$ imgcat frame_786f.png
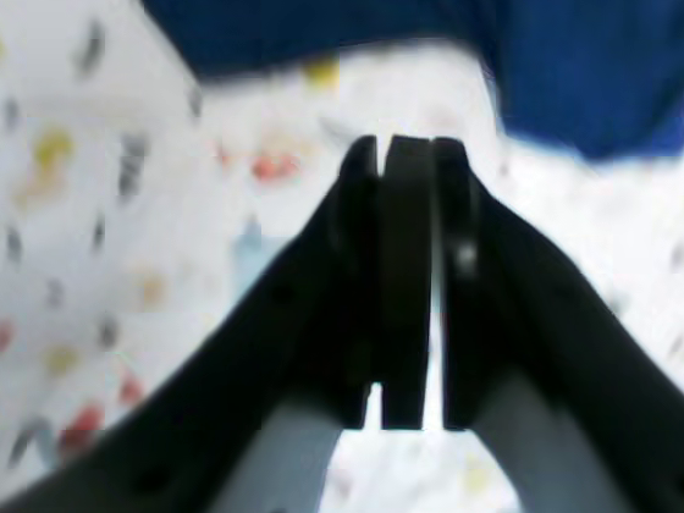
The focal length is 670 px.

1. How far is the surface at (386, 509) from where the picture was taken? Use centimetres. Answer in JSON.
{"result_cm": 23.5}
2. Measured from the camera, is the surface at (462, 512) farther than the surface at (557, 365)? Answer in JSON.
{"result": true}
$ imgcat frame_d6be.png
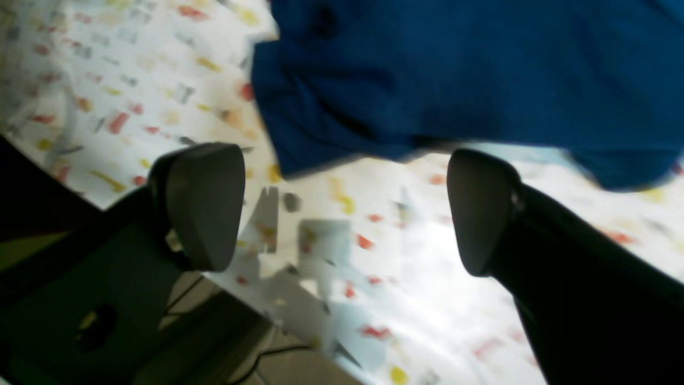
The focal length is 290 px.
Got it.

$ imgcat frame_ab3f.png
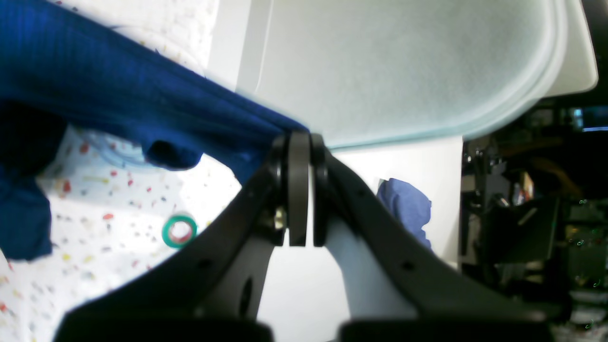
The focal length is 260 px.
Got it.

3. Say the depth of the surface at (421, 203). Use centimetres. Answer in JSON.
{"result_cm": 86.7}
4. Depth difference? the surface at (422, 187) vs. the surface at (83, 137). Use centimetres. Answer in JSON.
{"result_cm": 61.3}
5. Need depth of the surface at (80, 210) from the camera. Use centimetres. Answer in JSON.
{"result_cm": 36.3}
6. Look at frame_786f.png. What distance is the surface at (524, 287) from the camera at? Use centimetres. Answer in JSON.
{"result_cm": 8.1}
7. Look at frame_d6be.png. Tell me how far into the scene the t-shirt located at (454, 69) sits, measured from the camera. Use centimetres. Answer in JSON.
{"result_cm": 17.7}
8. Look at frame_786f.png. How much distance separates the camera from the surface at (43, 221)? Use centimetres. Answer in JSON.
{"result_cm": 21.5}
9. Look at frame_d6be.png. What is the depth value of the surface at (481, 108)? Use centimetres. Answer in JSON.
{"result_cm": 17.6}
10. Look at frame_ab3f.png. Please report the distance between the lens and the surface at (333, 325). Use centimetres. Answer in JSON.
{"result_cm": 66.6}
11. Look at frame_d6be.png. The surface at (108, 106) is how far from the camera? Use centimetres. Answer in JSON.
{"result_cm": 22.2}
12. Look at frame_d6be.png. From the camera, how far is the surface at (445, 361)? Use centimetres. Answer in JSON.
{"result_cm": 19.0}
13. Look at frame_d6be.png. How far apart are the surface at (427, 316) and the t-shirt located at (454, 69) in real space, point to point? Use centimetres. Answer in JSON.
{"result_cm": 15.7}
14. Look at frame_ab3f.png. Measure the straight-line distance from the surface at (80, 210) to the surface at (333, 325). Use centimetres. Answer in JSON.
{"result_cm": 60.0}
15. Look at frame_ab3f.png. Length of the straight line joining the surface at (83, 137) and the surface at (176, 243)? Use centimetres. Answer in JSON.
{"result_cm": 20.9}
